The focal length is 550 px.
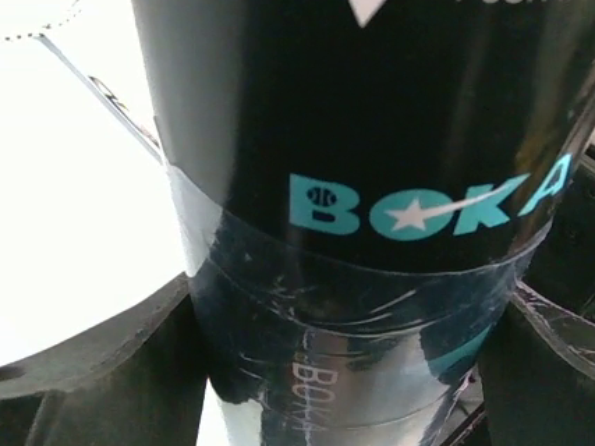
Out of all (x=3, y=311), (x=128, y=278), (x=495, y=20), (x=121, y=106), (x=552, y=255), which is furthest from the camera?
(x=121, y=106)

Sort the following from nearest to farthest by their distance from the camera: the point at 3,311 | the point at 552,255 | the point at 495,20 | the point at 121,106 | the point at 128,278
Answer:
the point at 495,20 < the point at 552,255 < the point at 3,311 < the point at 128,278 < the point at 121,106

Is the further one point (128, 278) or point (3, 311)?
point (128, 278)

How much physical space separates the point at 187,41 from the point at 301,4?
0.054 feet

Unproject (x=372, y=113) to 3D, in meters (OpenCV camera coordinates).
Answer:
(0.008, -0.012, 0.060)

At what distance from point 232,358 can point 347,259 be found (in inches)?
1.20

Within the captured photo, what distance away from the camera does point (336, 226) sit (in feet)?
0.24

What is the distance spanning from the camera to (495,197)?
0.07 metres

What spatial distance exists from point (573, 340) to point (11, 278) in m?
0.44

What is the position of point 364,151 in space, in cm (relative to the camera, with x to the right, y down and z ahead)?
(0.8, -0.8, 6.4)

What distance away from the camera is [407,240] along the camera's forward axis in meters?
0.07

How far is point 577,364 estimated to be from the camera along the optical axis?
7.6cm

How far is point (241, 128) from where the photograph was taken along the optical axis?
0.07 metres

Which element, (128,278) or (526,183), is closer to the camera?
(526,183)

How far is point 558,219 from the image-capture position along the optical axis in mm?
161

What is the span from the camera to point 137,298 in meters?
0.47

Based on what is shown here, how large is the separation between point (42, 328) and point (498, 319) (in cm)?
41.2

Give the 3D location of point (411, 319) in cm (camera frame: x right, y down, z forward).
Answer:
(1.8, 1.5, 8.5)

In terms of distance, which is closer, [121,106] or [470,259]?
[470,259]

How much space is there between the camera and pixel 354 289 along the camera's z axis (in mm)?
80

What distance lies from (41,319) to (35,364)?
38.8cm

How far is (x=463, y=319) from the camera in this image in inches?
3.52
